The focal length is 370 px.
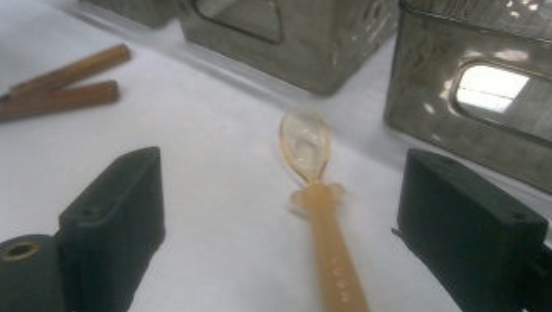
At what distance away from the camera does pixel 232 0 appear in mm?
234

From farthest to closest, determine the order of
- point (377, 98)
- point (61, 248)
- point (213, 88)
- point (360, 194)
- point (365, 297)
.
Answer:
point (213, 88) > point (377, 98) > point (360, 194) > point (365, 297) > point (61, 248)

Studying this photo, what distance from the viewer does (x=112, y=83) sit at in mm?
262

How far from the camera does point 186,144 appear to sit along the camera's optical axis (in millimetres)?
232

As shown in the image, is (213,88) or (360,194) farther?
(213,88)

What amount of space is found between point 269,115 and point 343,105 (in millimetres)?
48

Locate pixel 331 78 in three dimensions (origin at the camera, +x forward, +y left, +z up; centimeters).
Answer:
(23.5, -3.5, 4.9)

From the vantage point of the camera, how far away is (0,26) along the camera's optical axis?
366mm

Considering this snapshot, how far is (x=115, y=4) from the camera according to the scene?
33.7cm

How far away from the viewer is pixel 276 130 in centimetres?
23.3

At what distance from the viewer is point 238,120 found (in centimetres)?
24.2

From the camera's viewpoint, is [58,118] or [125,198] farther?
[58,118]

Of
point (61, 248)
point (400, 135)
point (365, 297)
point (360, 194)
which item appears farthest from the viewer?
point (400, 135)

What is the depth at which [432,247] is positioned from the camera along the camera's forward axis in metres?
0.090

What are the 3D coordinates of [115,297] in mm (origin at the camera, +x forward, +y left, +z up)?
(67, 30, -27)

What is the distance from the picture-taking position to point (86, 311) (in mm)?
66

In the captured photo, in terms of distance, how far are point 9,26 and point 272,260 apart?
388mm

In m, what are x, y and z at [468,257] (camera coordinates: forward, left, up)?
(0.079, -0.039, -0.021)

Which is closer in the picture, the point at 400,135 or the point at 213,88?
the point at 400,135

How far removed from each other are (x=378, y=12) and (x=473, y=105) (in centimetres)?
10.0

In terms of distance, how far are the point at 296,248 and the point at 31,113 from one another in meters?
0.223

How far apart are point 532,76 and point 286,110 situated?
13.2 cm

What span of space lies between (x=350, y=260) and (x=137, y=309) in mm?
101
